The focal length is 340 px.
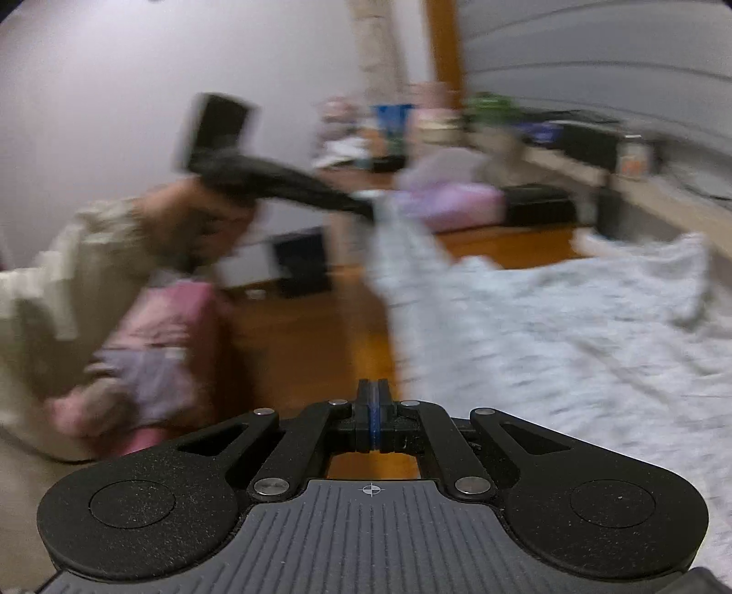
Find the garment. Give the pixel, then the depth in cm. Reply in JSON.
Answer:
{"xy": [571, 329], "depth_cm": 27.4}

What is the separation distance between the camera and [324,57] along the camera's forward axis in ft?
4.362

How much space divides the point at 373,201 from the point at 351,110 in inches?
56.81

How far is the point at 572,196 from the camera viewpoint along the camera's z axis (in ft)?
1.560

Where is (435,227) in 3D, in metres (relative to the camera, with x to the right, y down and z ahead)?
(0.092, -0.121, 0.505)

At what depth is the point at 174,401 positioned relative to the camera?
0.732 m

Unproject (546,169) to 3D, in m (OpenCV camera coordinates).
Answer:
(0.309, -0.249, 0.527)

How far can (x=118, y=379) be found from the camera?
60.3cm

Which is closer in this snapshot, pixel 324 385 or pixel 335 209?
pixel 335 209

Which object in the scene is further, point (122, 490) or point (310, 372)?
point (310, 372)

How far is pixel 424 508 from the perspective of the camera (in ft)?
0.164

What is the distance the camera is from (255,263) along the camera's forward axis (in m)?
1.985

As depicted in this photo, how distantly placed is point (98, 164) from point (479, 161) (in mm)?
2114

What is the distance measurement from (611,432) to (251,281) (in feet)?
6.858

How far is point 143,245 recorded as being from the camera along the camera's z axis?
0.286 m

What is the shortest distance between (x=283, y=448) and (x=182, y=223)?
301mm

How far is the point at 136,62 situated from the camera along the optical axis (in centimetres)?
115.3

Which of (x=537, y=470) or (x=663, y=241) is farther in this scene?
(x=663, y=241)
